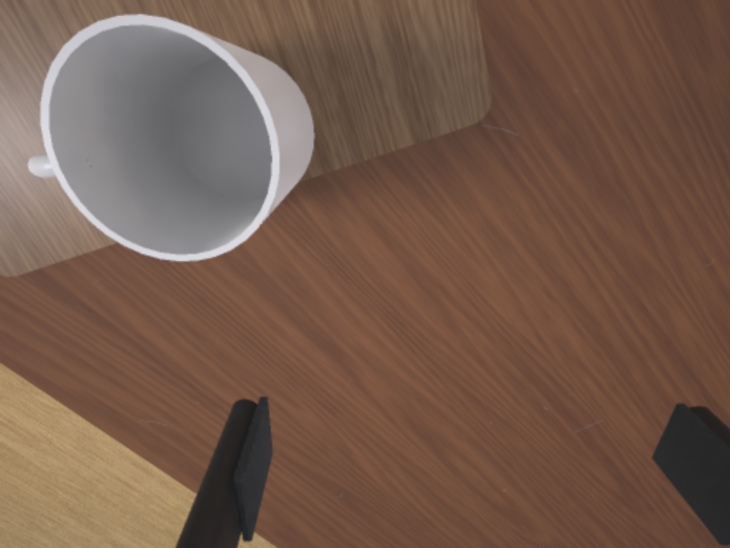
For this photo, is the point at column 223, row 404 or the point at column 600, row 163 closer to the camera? point at column 600, row 163
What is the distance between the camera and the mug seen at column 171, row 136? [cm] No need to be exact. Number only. 25
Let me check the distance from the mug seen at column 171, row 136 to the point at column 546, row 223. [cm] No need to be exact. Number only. 25
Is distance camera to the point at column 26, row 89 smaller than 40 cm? Yep
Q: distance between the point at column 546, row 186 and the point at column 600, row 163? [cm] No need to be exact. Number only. 4
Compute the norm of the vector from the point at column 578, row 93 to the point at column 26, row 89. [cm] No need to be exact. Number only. 34
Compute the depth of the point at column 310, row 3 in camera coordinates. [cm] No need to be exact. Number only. 23
